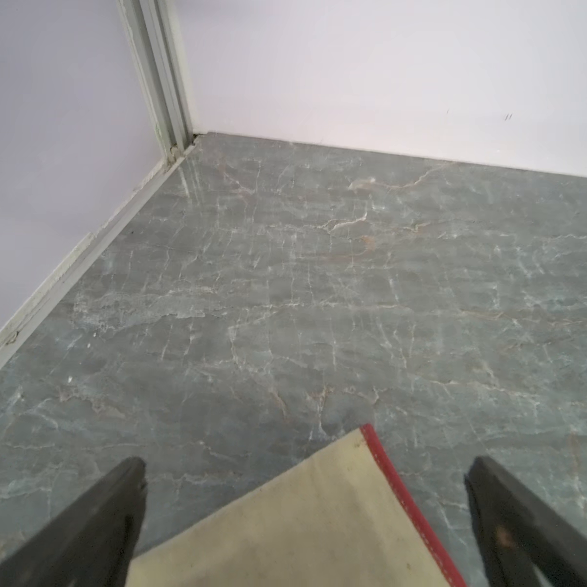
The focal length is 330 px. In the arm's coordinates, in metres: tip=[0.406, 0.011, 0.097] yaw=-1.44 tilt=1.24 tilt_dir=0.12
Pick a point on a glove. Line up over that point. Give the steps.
Glove: at (284, 518)
Where the gripper would land: (299, 532)
Error right in the picture ≈ -0.006 m
Error up in the picture ≈ 0.005 m
Picture right, in the arm's axes = (cos(yaw), sin(yaw)) = (cos(-1.44), sin(-1.44)) = (0.130, -0.991)
Picture up, in the arm's axes = (-sin(yaw), cos(yaw)) = (0.991, 0.130)
Move = error right · picture right + error up · picture up = -0.006 · (0.130, -0.991) + 0.005 · (0.991, 0.130) = (0.004, 0.007) m
New position = tip + move = (0.406, 0.011) + (0.004, 0.007) = (0.410, 0.018) m
Distance to move = √(0.004² + 0.007²) = 0.008 m
Lined up to begin with (within 0.02 m)? 0.008 < 0.02, so yes
